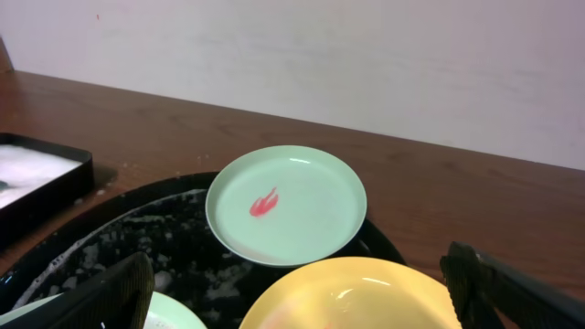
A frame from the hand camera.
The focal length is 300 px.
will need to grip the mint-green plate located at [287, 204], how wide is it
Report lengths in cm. around 18.2 cm
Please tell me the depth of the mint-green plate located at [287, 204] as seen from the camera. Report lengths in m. around 0.360 m
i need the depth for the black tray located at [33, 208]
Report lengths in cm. around 32.0 cm
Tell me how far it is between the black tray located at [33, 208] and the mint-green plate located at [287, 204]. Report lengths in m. around 0.279 m
